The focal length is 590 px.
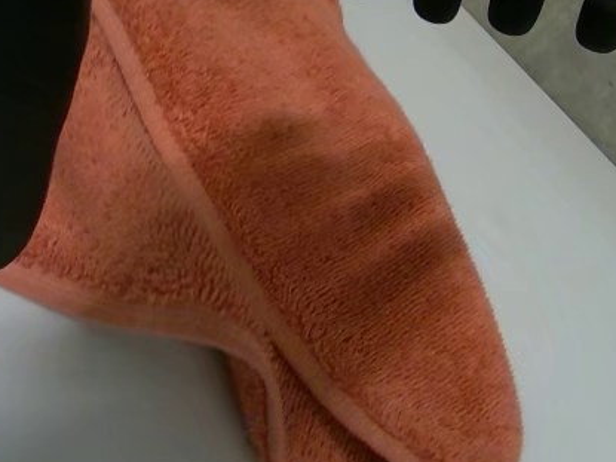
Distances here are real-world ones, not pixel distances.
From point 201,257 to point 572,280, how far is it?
0.924 feet

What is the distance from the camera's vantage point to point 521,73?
2.184 ft

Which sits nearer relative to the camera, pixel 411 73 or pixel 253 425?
pixel 253 425

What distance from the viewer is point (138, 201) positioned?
180mm

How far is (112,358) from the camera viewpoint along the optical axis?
0.17 m

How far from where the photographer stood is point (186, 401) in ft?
0.57

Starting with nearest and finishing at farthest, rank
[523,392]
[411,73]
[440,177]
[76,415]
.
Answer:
[76,415], [523,392], [440,177], [411,73]

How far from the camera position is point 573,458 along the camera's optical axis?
0.830ft

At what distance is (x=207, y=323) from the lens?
17.1cm

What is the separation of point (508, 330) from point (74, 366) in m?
0.21

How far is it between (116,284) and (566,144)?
0.52 metres

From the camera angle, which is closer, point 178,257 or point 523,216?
point 178,257

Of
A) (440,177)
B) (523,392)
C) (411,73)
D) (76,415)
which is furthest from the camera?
(411,73)

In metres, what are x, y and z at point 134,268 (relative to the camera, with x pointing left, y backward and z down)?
(0.051, -0.175, 0.011)

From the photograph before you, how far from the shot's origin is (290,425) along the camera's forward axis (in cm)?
16.9

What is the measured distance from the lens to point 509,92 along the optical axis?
1.891ft

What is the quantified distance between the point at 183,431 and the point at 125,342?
0.03m

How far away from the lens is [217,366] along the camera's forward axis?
18.7 cm

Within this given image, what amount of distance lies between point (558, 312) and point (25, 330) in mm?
279

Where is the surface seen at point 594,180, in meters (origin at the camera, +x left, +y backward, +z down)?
(-0.274, -0.547, -0.048)

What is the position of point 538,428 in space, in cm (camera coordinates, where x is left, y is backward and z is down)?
(-10.1, -25.3, 8.7)

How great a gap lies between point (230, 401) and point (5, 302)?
0.07 metres

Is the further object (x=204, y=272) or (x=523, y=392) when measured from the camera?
(x=523, y=392)
